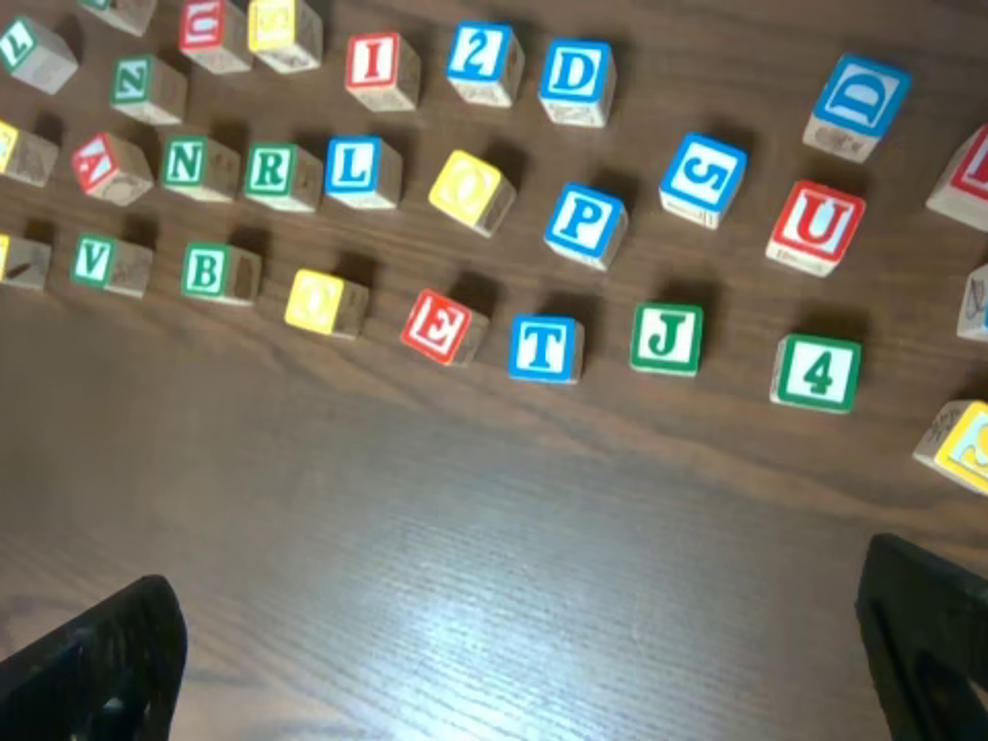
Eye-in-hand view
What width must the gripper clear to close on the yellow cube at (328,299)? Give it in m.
0.039 metres
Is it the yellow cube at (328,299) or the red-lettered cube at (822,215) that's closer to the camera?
the red-lettered cube
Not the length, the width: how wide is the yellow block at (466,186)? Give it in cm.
2.8 centimetres
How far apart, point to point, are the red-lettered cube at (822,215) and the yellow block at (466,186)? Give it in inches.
6.5 inches
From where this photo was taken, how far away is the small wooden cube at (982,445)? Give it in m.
0.264 metres
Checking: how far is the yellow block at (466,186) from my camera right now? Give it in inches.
13.1 inches
